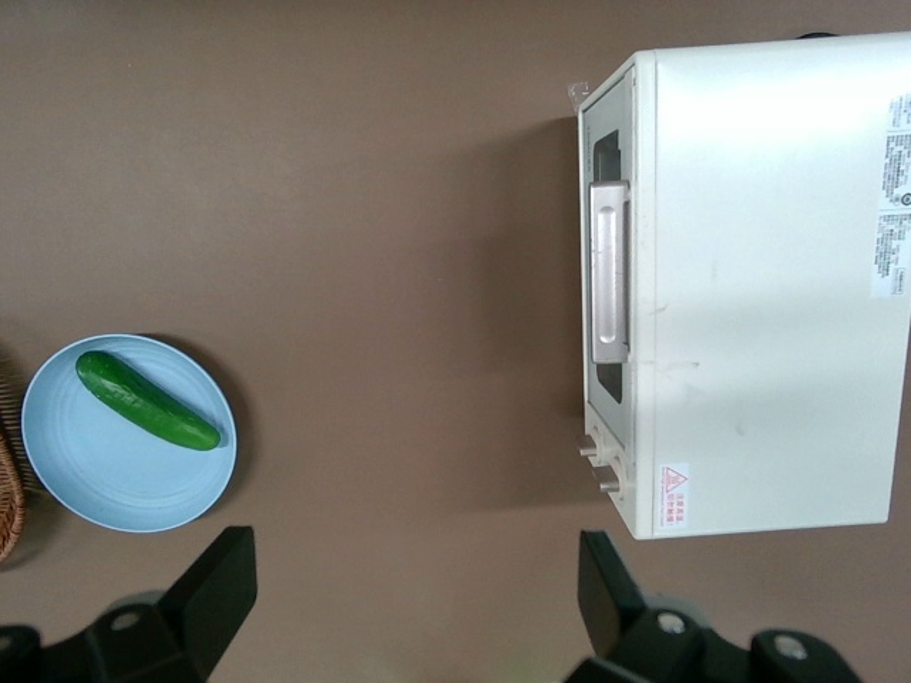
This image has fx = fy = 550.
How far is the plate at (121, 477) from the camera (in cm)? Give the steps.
Actual size: about 22.2 cm
Edges: (23, 433), (235, 433)
Size in the image = 235 - 23 = 212 px
Distance = focal length * actual size / size in the image = 550 * 22.2 / 212 = 57.6 cm
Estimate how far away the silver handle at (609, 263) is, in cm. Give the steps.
Actual size: about 13.1 cm
Edges: (609, 182), (609, 362)
Size in the image = 362 - 182 = 180 px
Distance = focal length * actual size / size in the image = 550 * 13.1 / 180 = 40.0 cm
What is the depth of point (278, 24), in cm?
53.1
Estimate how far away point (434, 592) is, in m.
0.666
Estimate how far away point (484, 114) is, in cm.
55.4
